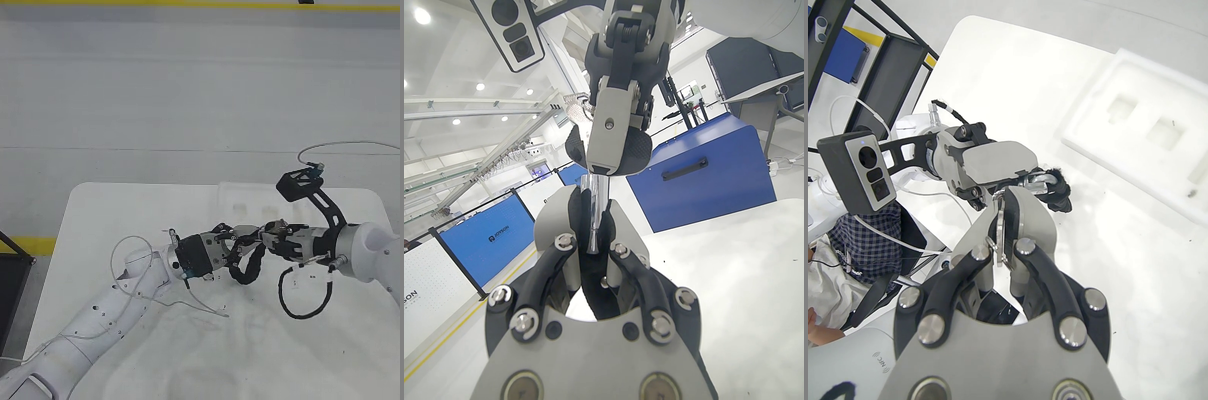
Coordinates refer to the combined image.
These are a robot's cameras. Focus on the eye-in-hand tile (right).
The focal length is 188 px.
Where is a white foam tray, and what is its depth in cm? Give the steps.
Pixel: (1160, 134)
Edge pixels: (1136, 186), (1199, 81)
Span in pixels = sqrt((1199 - 1136)^2 + (186 - 81)^2) = 122 px
Physical span ≈ 21.5 cm
Distance = focal length * physical span / span in pixels = 188 * 21.5 / 122 = 33.1 cm
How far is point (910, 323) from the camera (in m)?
0.06
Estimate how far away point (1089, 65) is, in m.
0.40
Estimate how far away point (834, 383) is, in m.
0.23
